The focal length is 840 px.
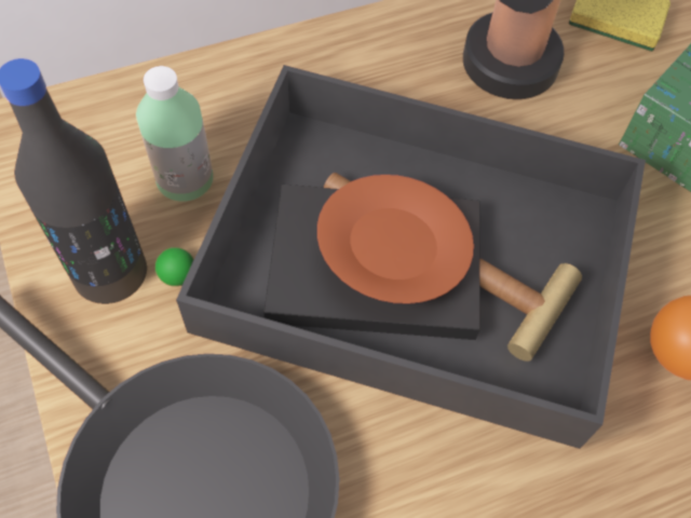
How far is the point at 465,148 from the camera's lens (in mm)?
939

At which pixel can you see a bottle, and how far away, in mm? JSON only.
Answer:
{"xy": [174, 137], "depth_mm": 826}

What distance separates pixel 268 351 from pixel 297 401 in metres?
0.069

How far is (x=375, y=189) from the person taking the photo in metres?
0.884

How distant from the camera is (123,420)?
785 mm

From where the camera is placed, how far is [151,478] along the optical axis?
77.4 cm

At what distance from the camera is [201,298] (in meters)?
0.839

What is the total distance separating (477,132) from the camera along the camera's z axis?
2.983 feet

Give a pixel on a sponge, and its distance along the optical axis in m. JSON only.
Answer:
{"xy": [623, 19], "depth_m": 1.041}

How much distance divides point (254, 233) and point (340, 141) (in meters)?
0.153

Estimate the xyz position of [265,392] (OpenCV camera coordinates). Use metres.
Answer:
(-0.075, 0.125, 0.798)

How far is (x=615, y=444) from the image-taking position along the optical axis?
0.803m

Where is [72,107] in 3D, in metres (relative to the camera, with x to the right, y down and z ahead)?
(-0.312, -0.174, 0.981)

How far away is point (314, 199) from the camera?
89.4 cm

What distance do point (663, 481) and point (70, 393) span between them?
0.568 m

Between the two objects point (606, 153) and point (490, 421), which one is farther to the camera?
point (606, 153)

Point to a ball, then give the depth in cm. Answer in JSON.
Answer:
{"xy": [174, 266], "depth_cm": 84.2}

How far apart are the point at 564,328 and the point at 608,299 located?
0.184 ft

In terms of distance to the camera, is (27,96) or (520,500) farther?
(520,500)

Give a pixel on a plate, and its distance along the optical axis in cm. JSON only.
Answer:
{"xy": [395, 239], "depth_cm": 86.1}

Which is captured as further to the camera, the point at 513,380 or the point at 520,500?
the point at 513,380
